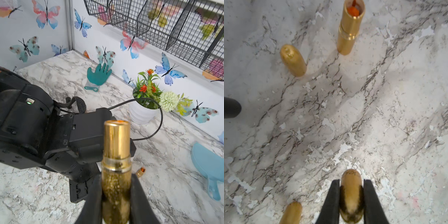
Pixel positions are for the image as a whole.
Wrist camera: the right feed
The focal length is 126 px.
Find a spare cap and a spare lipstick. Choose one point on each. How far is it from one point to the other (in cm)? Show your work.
Spare cap: at (293, 60), depth ≈ 11.0 cm
Spare lipstick: at (350, 29), depth ≈ 10.5 cm
Gap in the image plane ≈ 5.4 cm
Depth gap = 11.0 − 10.5 = 0.5 cm
Total distance = √(gap in the image plane² + depth gap²) = √(5.4² + 0.5²) = 5.4 cm
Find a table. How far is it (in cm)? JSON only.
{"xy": [420, 116], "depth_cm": 16.8}
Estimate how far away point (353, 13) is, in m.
0.095
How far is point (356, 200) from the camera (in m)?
0.073
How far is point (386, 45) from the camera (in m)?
0.159
